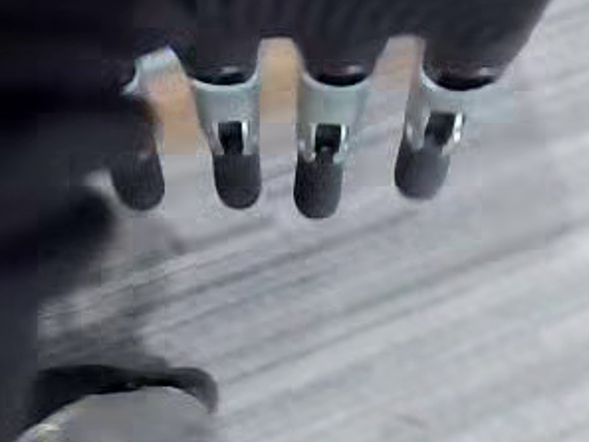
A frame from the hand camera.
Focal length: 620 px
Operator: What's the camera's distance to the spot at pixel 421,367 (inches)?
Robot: 23.0
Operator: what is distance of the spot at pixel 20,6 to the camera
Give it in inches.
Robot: 2.4
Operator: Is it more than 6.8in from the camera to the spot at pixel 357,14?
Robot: no
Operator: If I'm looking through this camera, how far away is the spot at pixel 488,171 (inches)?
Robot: 23.9
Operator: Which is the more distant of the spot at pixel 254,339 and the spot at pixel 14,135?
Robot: spot at pixel 254,339
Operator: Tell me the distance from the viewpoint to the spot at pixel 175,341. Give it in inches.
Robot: 21.7
